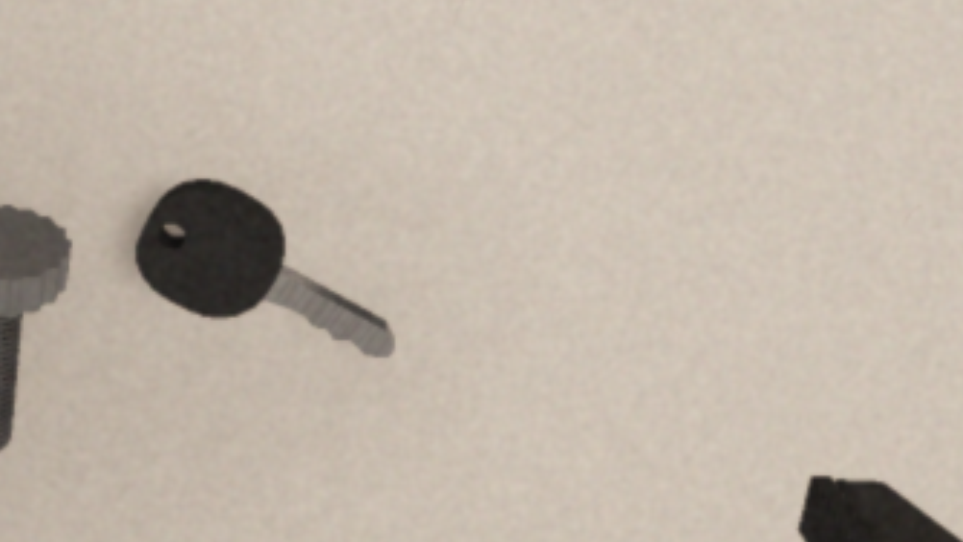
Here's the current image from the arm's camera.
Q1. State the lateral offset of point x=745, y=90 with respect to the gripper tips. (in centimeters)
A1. It comes to 6.0 cm right.

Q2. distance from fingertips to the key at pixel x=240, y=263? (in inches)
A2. The fingertips are 2.0 in from the key at pixel x=240, y=263.

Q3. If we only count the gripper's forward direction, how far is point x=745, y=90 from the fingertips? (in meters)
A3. I'd say 0.049 m.

